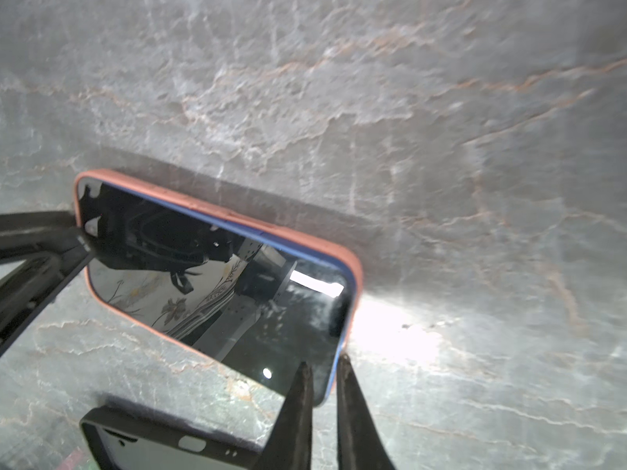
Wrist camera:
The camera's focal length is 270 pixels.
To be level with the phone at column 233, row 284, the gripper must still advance 3.5 cm.
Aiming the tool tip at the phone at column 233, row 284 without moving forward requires 3.9 cm to the left and 1.1 cm up.
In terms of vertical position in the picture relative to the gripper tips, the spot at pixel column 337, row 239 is further up.
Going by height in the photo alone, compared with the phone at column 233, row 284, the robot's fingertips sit lower.
